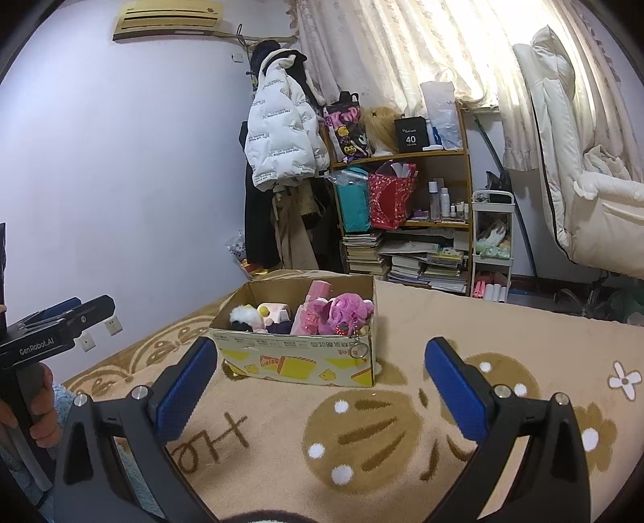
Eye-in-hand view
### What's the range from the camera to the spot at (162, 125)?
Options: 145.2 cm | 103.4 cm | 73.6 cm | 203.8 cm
103.4 cm

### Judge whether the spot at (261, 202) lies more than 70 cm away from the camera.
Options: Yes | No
Yes

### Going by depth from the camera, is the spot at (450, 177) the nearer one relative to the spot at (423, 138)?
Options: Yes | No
No

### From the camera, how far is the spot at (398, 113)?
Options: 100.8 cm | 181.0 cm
100.8 cm

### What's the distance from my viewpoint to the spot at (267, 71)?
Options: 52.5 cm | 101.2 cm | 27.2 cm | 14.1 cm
101.2 cm

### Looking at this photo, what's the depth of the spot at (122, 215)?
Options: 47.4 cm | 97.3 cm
97.3 cm

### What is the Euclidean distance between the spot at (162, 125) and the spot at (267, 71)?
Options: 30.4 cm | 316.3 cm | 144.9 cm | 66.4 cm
66.4 cm

